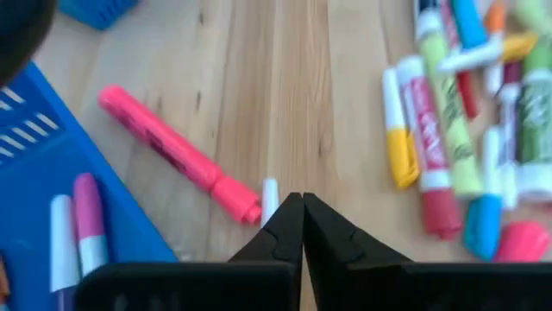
**Find the left/right offset of the blue tray at <47, 156> relative to the tips of the gripper. (Unit: inches) Answer in JSON. Positive means right.**
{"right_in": -6.1}

**Is the light-blue-capped Expo marker at <472, 29> right of the gripper or left of it? Answer in JSON.**
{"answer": "right"}

**The green marker at <432, 43>: how do the jaws need to move on all three axes to get there? (Unit: inches) Answer in JSON. Count right and down and forward as positive.**
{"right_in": 3.9, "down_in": -2.5, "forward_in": 4.5}

